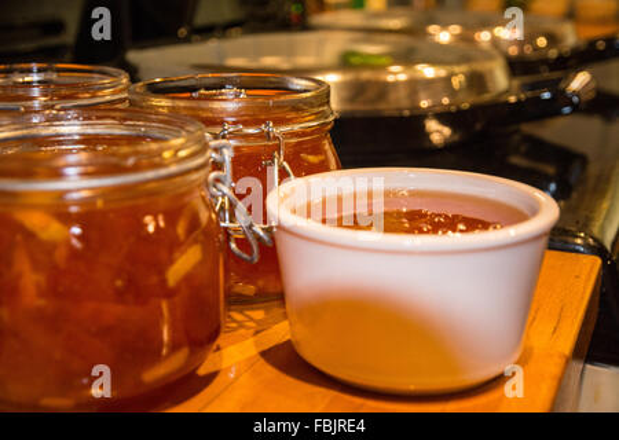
(1) Quick check: width of the wire bail clasp located at (230, 200) in cm?
Solution: 3.4 cm
(2) How broad is the white bowl located at (410, 286) in cm?
Solution: 9.2 cm
(3) What is the true length of the wire bail clasp located at (230, 200), not its size in pixels in cm?
Solution: 5.3 cm
